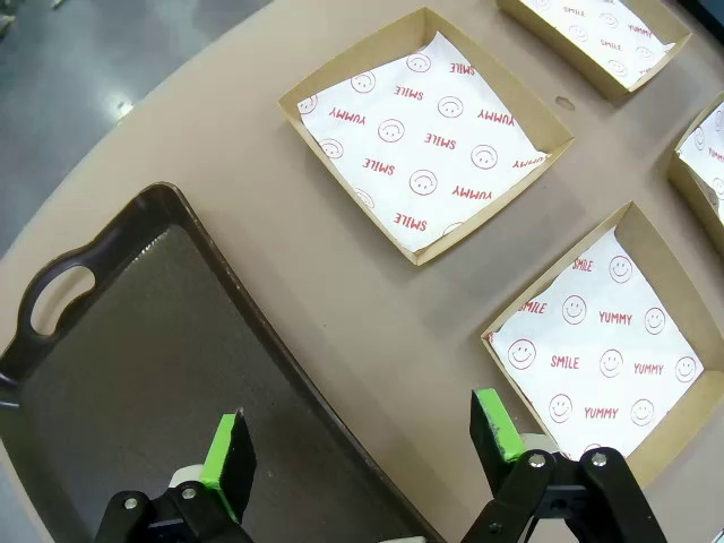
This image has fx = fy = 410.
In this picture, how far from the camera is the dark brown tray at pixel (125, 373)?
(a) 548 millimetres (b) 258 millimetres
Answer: (b) 258 millimetres
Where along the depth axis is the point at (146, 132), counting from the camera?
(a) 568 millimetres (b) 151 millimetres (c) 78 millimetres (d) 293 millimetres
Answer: (d) 293 millimetres
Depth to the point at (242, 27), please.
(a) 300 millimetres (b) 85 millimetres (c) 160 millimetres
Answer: (a) 300 millimetres
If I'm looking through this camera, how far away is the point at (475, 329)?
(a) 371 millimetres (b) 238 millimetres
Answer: (b) 238 millimetres
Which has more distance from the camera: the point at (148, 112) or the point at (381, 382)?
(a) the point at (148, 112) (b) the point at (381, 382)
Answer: (a) the point at (148, 112)
